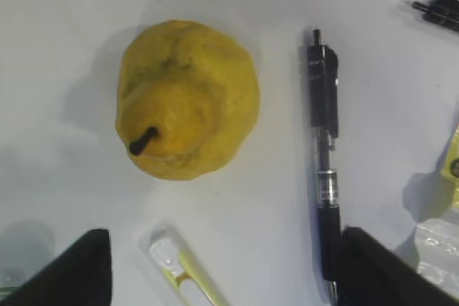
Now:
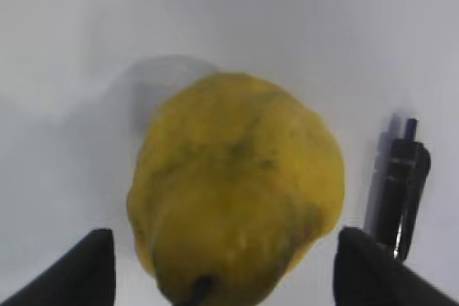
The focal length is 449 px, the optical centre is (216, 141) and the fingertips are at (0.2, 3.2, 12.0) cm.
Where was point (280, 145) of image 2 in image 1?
[194, 53]
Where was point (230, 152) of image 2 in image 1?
[163, 66]
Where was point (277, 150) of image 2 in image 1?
[193, 57]
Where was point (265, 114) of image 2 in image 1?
[183, 36]
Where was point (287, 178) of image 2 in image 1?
[203, 74]
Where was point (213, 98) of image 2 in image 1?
[149, 37]
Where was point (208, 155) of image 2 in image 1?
[150, 72]
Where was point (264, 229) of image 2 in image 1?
[188, 105]
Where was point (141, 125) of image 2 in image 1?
[116, 77]
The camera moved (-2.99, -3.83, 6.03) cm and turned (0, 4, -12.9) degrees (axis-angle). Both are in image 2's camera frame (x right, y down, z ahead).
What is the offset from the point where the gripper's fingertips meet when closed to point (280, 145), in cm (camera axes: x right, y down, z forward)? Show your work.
In image 1: (194, 53)
Lens distortion: small
Without the rotation = (194, 53) rotated by (0, -4, 12.9) degrees = (183, 46)
Parallax in y = 46 - 145 = -99 px
Pixels from centre = 46 - 141 = -95 px
Depth = (focal length × move down - pixels from centre × move ahead) / parallax = (449 × (-3.83) - (-95) × 6.03) / (-99) = (-1719.67 - (-572.85)) / (-99) = -1146.82 / (-99) = 11.6 cm
Right of the camera = (x - centre x) × depth / focal length = (280 - 216) × 11.6 / 449 = 1.7 cm
Down from the camera = (y - centre y) × depth / focal length = (145 - 141) × 11.6 / 449 = 0.1 cm
Offset = (right, down, depth) - fingertips = (1.7, 0.1, 11.6) - (0.2, 3.2, 12.0) = (1.5, -3.1, -0.4) cm
Between the fingers? no
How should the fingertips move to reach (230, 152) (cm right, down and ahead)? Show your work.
In image 1: (163, 66)
Lens distortion: small
Without the rotation = (163, 66) rotated by (0, -4, 12.9) degrees = (150, 52)
Parallax in y = 52 - 152 = -100 px
Pixels from centre = 52 - 141 = -89 px
Depth = (focal length × move down - pixels from centre × move ahead) / parallax = (449 × (-3.83) - (-89) × 6.03) / (-100) = (-1719.67 - (-536.67)) / (-100) = -1183 / (-100) = 11.8 cm
Right of the camera = (x - centre x) × depth / focal length = (230 - 216) × 11.8 / 449 = 0.4 cm
Down from the camera = (y - centre y) × depth / focal length = (152 - 141) × 11.8 / 449 = 0.3 cm
Offset = (right, down, depth) - fingertips = (0.4, 0.3, 11.8) - (0.2, 3.2, 12.0) = (0.2, -2.9, -0.2) cm
Between the fingers? no
